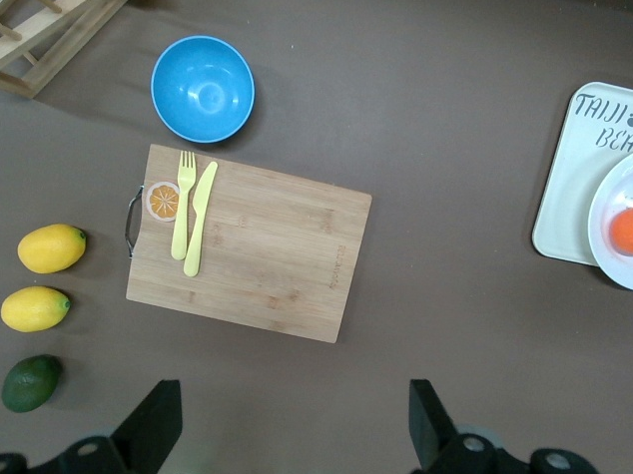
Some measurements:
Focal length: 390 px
Input: distance camera the point at (240,144)
Output: About 57.4 cm.
Input: what is distance of the point at (145,441) to the camera
Output: About 12.0 cm.
Input: In this picture, how far from the camera is the point at (55,320)?
Output: About 56.9 cm.
Input: Estimate how far from the lens the point at (69,221) is.
Output: About 58.4 cm.
Input: Can you tell how far the point at (238,434) is from the camera?
Output: About 64.0 cm.
